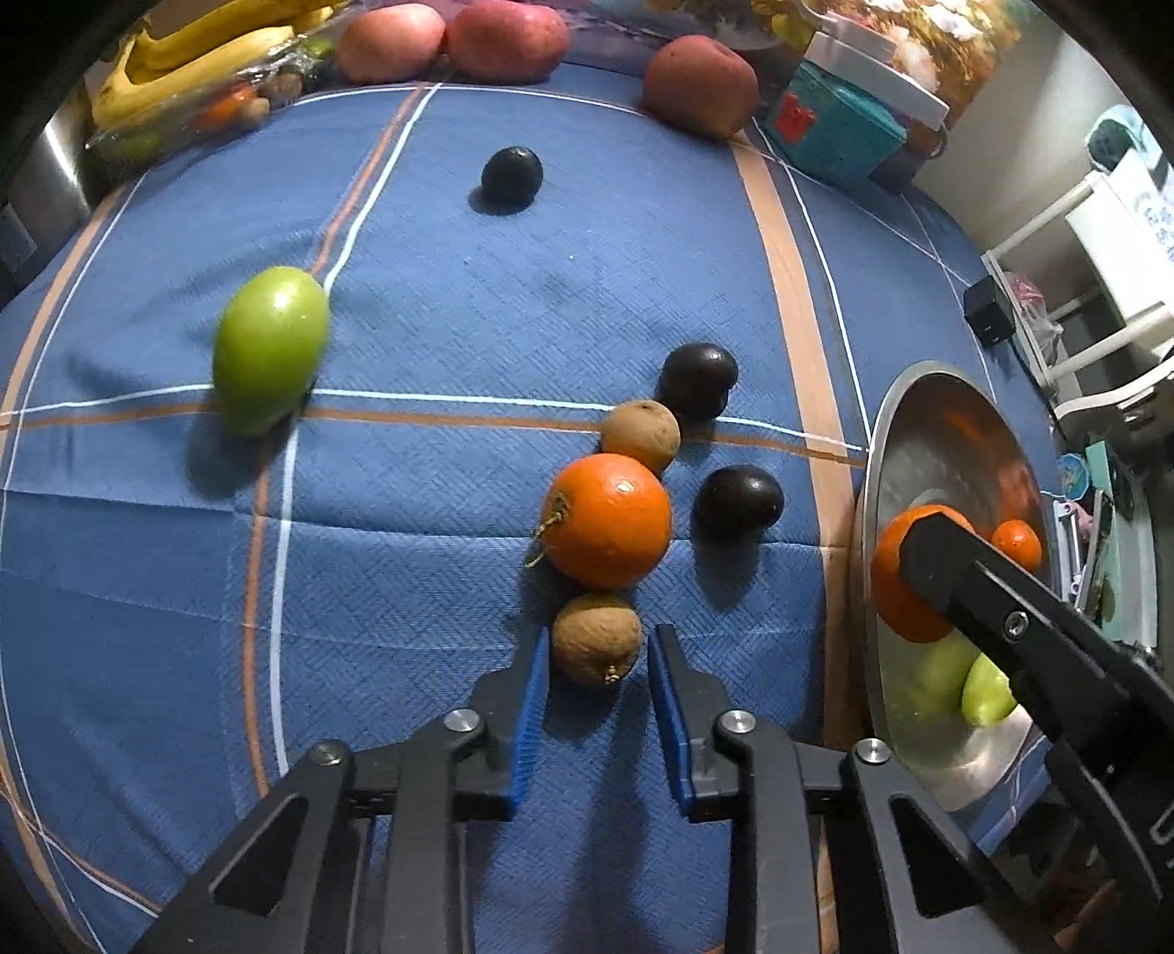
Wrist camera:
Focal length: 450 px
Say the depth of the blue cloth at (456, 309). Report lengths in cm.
Approximately 14.1 centimetres

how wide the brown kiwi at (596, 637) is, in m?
Approximately 0.025 metres

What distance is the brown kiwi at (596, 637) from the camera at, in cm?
Approximately 11.1 centimetres

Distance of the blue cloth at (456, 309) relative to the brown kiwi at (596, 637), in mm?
Approximately 118 millimetres

